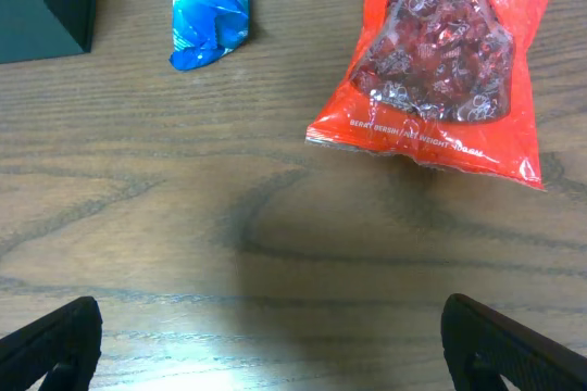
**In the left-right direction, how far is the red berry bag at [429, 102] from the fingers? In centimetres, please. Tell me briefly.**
Approximately 7.8 cm right.

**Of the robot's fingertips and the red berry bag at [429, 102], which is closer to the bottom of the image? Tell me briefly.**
The robot's fingertips are nearer the bottom of the image than the red berry bag at [429, 102].

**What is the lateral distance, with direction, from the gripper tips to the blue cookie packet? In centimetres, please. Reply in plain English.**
3.2 cm left to line up with the blue cookie packet.

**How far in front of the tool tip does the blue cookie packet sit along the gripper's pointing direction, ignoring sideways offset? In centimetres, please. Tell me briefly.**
14.2 cm in the pointing direction.

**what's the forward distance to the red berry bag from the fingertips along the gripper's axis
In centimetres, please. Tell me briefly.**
10.1 cm or so.

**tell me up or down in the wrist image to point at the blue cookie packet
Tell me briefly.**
Direction: up.

